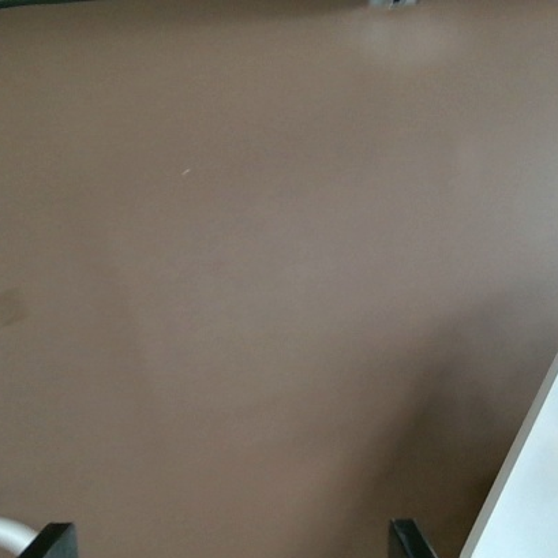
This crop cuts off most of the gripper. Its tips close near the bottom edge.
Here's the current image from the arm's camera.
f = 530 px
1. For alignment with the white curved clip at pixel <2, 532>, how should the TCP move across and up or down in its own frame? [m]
Left by 0.214 m and down by 0.129 m.
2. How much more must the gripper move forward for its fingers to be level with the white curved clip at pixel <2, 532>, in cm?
Approximately 26.5 cm.
